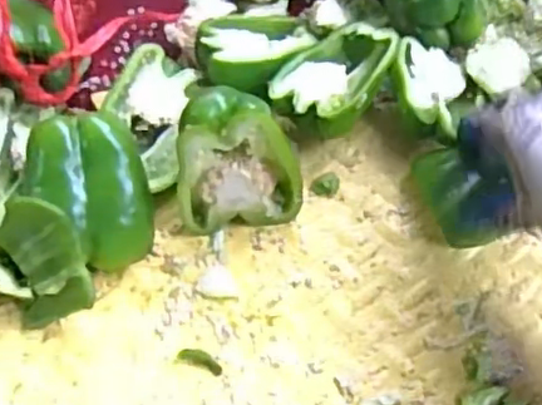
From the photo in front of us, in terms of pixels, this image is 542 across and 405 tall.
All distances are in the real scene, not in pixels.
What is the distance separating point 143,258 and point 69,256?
0.179 ft

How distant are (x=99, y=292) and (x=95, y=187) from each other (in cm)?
6.9

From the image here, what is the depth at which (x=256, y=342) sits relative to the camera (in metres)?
0.482

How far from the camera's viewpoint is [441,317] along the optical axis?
0.480 metres

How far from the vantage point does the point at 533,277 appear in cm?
48.4

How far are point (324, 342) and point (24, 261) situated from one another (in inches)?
7.73

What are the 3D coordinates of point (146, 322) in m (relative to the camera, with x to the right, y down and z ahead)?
(-0.079, 0.077, 0.496)

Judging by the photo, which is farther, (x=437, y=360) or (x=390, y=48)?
(x=390, y=48)

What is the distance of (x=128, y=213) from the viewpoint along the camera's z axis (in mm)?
508

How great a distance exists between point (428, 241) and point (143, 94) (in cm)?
22.1

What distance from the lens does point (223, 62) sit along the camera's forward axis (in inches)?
20.85

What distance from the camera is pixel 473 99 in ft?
1.784

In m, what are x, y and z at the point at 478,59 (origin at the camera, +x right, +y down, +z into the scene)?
(0.150, -0.104, 0.537)

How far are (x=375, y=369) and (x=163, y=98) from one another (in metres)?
0.237

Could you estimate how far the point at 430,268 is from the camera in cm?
49.4

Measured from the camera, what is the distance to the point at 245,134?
0.463m

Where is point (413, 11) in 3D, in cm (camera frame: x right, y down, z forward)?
(10.3, -13.7, 54.0)

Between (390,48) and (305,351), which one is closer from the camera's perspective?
(305,351)

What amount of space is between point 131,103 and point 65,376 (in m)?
0.186

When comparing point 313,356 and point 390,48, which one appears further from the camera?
point 390,48

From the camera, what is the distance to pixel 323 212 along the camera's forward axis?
0.523 m
